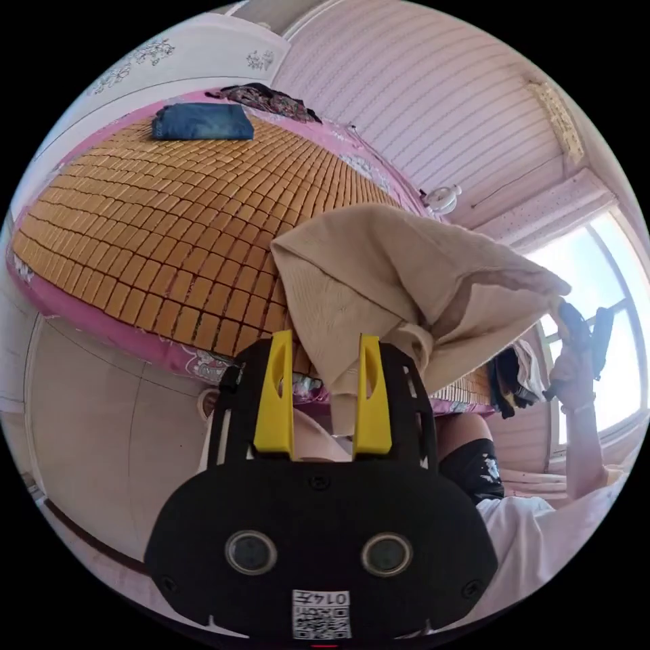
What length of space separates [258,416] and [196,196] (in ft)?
1.120

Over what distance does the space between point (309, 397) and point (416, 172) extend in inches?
89.22

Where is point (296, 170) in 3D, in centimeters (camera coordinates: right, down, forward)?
(-7.8, -41.9, 38.2)

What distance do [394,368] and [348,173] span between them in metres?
0.773

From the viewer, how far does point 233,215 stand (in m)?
0.244

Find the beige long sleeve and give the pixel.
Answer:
(399, 284)

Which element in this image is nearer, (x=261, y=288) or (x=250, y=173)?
(x=261, y=288)

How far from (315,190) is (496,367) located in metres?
1.147

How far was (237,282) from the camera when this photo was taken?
0.722ft

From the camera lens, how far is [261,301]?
22.9cm

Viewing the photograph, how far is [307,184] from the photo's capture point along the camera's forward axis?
0.382m

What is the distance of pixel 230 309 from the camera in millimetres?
206

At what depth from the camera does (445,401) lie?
1.316 ft

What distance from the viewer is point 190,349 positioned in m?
0.173

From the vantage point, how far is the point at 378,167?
915 millimetres

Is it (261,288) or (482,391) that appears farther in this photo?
(482,391)

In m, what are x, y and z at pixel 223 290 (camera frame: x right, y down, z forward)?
(-0.124, -0.051, 0.207)

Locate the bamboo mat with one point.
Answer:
(156, 223)

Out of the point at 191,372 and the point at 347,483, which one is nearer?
the point at 347,483
